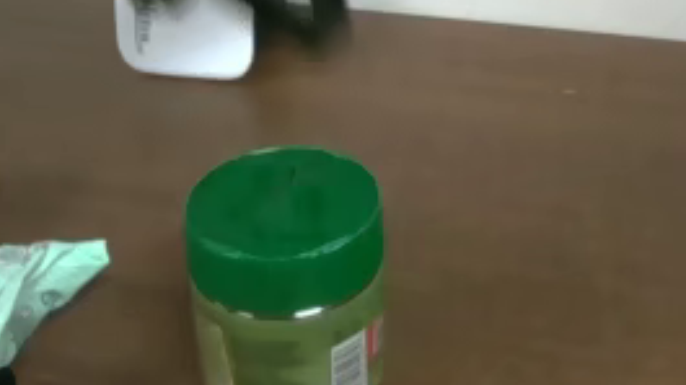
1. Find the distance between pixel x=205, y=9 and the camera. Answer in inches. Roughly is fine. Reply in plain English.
Pixel x=205, y=9 sits 20 inches from the camera.
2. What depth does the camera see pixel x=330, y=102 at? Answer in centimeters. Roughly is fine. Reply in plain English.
The distance between the lens and pixel x=330, y=102 is 52 centimeters.
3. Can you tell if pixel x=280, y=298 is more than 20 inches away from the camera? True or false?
False.
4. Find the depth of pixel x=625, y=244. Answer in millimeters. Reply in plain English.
Seen from the camera, pixel x=625, y=244 lies at a depth of 395 millimeters.
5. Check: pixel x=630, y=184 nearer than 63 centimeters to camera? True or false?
True.
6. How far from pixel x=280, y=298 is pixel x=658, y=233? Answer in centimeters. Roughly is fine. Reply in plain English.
The straight-line distance between pixel x=658, y=233 and pixel x=280, y=298 is 22 centimeters.
